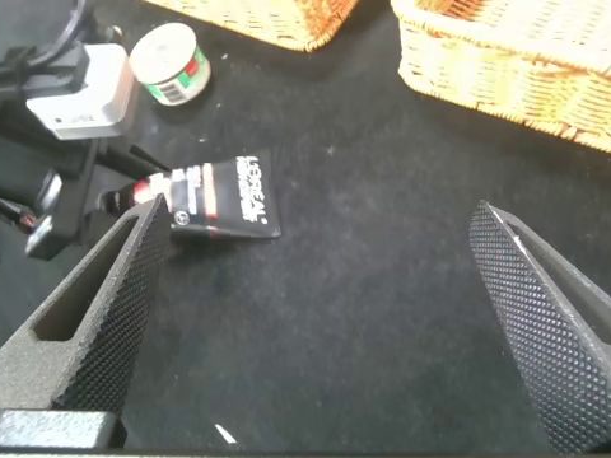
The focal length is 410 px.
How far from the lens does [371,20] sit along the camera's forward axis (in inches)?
13.85

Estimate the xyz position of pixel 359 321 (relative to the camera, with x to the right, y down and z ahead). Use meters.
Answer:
(0.034, 0.059, 0.267)

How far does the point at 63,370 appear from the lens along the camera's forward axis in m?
0.07

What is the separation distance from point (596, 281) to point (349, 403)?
15.6cm

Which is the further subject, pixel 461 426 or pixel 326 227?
pixel 326 227

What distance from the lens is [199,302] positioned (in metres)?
0.31

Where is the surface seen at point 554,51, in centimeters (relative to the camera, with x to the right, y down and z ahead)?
(12.9, -9.2, 21.8)

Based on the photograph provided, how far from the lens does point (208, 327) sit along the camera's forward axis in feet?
0.97

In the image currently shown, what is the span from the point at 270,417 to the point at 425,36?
262 millimetres

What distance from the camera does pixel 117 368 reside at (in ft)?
0.29

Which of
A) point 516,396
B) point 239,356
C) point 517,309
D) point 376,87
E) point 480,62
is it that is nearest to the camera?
point 517,309

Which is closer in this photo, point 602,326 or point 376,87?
point 602,326

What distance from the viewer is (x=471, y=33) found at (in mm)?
239

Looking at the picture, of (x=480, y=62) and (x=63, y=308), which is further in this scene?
(x=480, y=62)

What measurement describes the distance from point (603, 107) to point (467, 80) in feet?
0.26

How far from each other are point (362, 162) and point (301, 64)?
0.12 meters

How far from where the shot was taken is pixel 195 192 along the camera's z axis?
308 mm

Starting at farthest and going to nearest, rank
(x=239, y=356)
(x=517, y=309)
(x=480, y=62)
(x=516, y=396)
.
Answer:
(x=239, y=356) → (x=480, y=62) → (x=516, y=396) → (x=517, y=309)

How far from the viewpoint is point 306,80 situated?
35.0 centimetres

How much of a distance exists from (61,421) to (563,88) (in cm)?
27.6

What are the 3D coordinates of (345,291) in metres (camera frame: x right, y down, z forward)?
(0.026, 0.042, 0.276)

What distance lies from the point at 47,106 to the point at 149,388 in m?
0.20

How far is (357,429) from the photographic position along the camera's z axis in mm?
245
